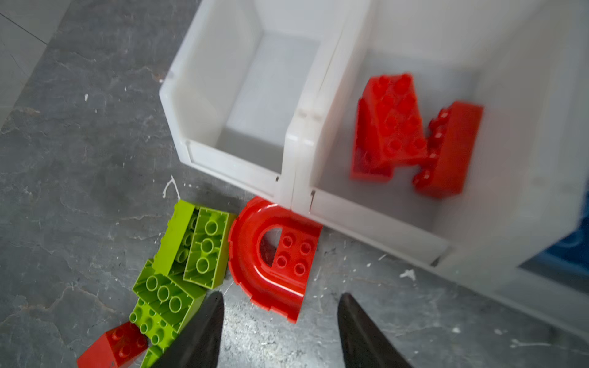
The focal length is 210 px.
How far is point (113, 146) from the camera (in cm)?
27.1
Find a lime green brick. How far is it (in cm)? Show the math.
Pixel: (170, 298)
Opposite edges: (143, 333), (179, 274)
Size in the image = √((179 - 143)² + (333 - 274)²) = 69 px
Real size ≈ 6.8 cm
Distance = focal length · real size / size in the image = 210 · 6.8 / 69 = 20.7 cm
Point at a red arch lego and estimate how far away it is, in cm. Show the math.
Pixel: (275, 285)
Opposite edges: (229, 245), (309, 271)
Size in the image = √((309 - 229)² + (271 - 245)²) = 84 px
Real size ≈ 7.6 cm
Distance = focal length · real size / size in the image = 210 · 7.6 / 84 = 19.0 cm
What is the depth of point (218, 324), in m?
0.084
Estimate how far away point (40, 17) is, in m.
0.386
